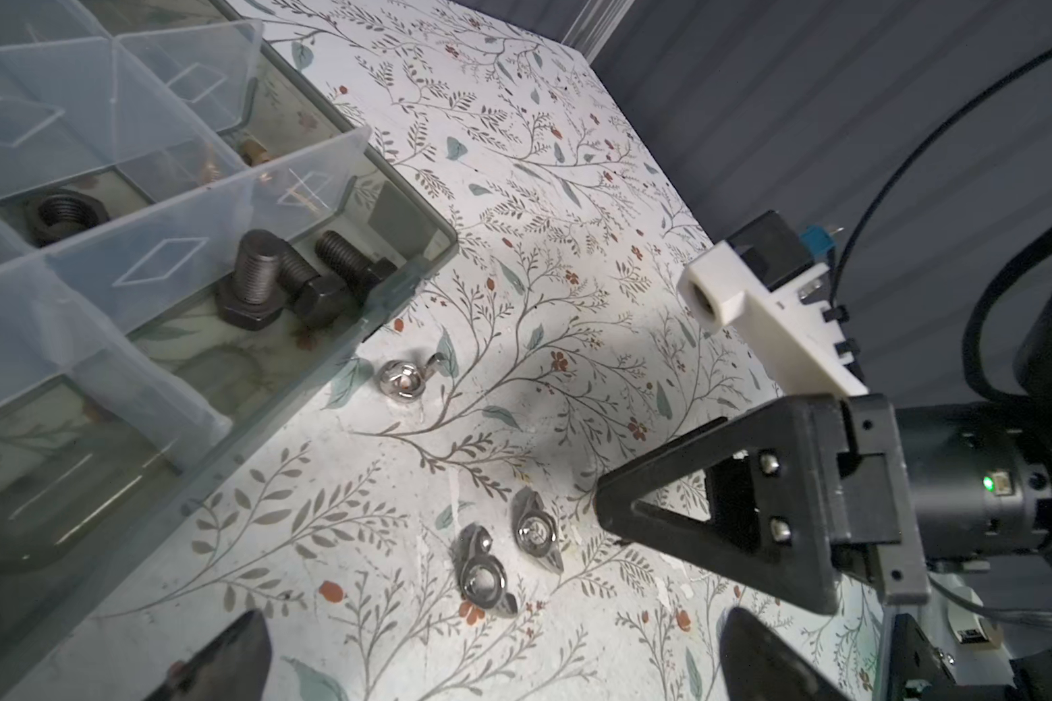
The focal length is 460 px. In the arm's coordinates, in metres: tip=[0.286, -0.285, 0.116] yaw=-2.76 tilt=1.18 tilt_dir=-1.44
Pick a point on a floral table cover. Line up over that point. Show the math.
Floral table cover: pixel (410, 686)
Spot straight below the gripper: (348, 676)
Error right in the picture ≈ 0.025 m
Error up in the picture ≈ -0.002 m
Picture right, in the arm's axes = (cos(yaw), sin(yaw)) = (cos(-2.76), sin(-2.76)) = (-0.928, -0.372)
Picture up, in the arm's axes = (-sin(yaw), cos(yaw)) = (0.372, -0.928)
Move = error right · picture right + error up · picture up = 0.025 · (-0.928, -0.372) + (-0.002) · (0.372, -0.928) = (-0.024, -0.007) m
Target = tip + move = (0.286, -0.285) + (-0.024, -0.007) = (0.262, -0.292) m
Length of the move = √((-0.024)² + (-0.007)²) = 0.025 m
Lined up already (within 0.02 m)? 0.025 ≥ 0.02, so no
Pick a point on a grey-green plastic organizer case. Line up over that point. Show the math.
Grey-green plastic organizer case: pixel (59, 399)
Spot straight below the gripper: (348, 676)
Error right in the picture ≈ -0.113 m
Error up in the picture ≈ 0.069 m
Picture right, in the arm's axes = (cos(yaw), sin(yaw)) = (cos(-2.76), sin(-2.76)) = (-0.928, -0.372)
Picture up, in the arm's axes = (-sin(yaw), cos(yaw)) = (0.372, -0.928)
Move = error right · picture right + error up · picture up = -0.113 · (-0.928, -0.372) + 0.069 · (0.372, -0.928) = (0.131, -0.022) m
Target = tip + move = (0.286, -0.285) + (0.131, -0.022) = (0.417, -0.307) m
Length of the move = √(0.131² + (-0.022)²) = 0.133 m
Lined up already (within 0.02 m)? 0.133 ≥ 0.02, so no
